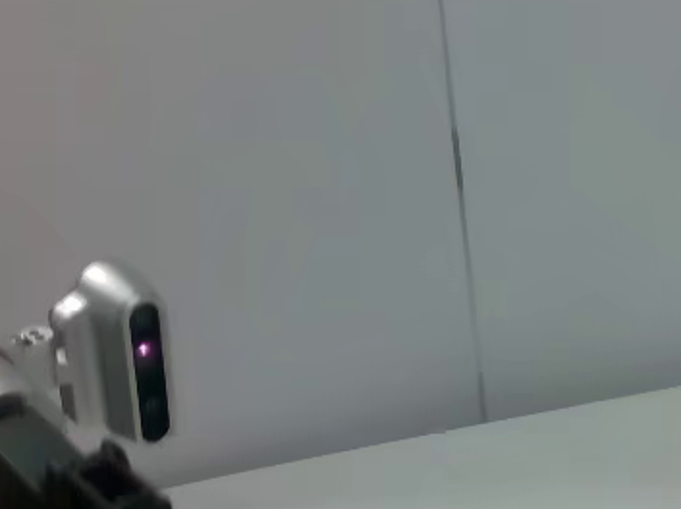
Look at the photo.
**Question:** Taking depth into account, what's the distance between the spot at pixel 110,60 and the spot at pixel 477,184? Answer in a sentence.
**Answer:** The distance is about 289 millimeters.

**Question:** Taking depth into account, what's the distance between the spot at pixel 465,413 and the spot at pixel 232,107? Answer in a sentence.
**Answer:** The distance is about 308 millimeters.

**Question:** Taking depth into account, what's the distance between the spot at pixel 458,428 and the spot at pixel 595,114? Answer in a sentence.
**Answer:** The distance is about 278 millimeters.

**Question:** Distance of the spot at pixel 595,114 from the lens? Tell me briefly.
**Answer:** Looks like 926 millimeters.

